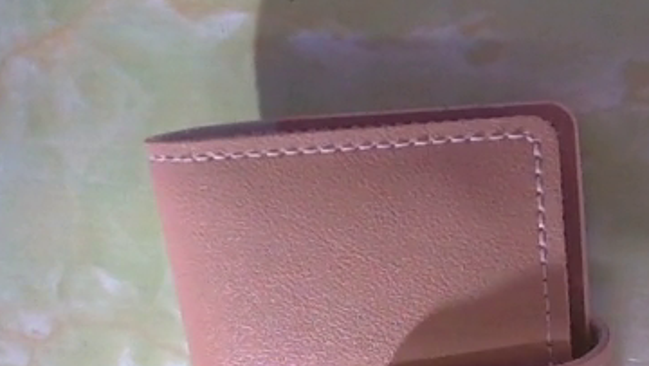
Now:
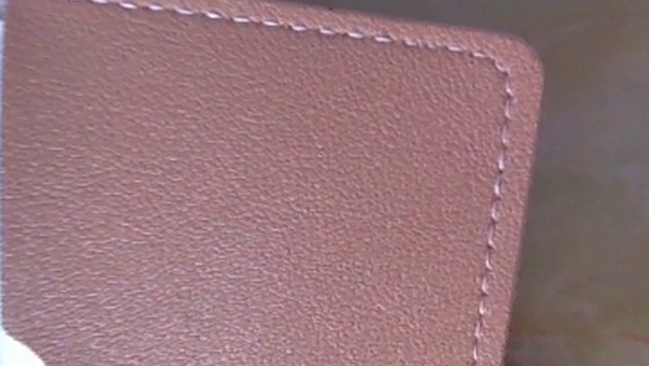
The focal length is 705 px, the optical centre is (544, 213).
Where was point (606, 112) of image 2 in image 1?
out of view
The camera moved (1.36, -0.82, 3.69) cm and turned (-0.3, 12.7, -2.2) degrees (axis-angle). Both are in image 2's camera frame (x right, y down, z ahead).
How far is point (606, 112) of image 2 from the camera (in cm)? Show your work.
Match in image 1: out of view, so can't triangulate
Estimated depth ~ 9.0 cm
